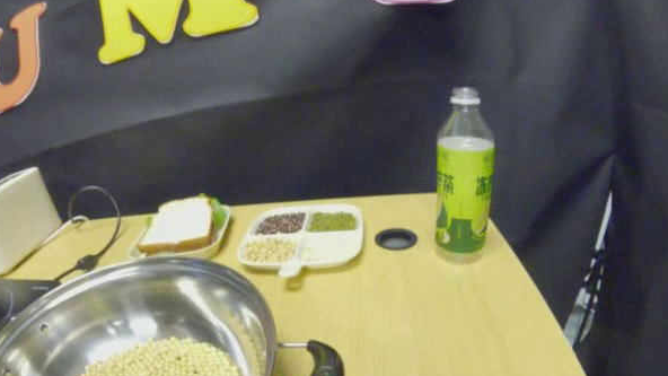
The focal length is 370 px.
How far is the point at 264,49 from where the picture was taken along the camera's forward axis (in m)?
0.652

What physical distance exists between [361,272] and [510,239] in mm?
506

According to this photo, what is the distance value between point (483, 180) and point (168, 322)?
360 millimetres

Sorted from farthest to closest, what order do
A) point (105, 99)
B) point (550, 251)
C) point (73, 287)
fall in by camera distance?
point (550, 251) → point (105, 99) → point (73, 287)

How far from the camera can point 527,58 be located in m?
0.613

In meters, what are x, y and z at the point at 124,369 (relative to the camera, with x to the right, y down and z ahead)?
(-0.188, 0.179, 0.248)

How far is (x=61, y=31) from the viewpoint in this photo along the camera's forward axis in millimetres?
588

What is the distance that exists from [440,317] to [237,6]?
69.0cm

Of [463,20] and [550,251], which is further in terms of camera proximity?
[550,251]

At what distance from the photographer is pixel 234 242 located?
20.16 inches

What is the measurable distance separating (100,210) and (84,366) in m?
0.586

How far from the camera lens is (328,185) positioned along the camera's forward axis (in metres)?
0.745

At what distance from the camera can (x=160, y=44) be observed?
0.641 meters

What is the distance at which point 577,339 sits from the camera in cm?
84.5

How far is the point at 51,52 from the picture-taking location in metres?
0.601

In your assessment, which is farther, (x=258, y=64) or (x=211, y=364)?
(x=258, y=64)

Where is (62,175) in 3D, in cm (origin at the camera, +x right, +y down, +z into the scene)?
(-64.7, -6.6, 70.3)

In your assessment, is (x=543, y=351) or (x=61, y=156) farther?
(x=61, y=156)

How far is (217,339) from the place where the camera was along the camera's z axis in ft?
0.922

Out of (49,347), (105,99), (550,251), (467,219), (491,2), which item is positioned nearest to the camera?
(49,347)

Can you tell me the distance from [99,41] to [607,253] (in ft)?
4.230

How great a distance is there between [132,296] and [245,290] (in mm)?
140

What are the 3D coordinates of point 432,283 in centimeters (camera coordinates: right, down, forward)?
(10.9, 11.4, 37.1)
